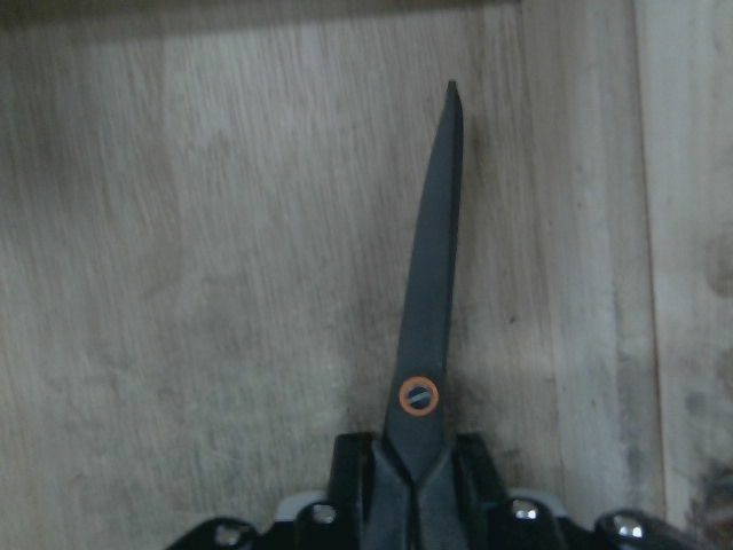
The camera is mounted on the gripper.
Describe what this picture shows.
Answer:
A pair of dark scissors with closed, upward-pointing blades is held between black gripper fingers above a light wooden surface.
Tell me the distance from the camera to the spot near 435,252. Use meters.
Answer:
0.138 metres
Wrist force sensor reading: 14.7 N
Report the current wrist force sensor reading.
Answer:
The wrist force sensor reads 14.7 N.
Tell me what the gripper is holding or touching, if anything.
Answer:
The gripper is holding a pair of dark scissors with an orange ring around the pivot screw.
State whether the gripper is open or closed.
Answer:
Closed around an object
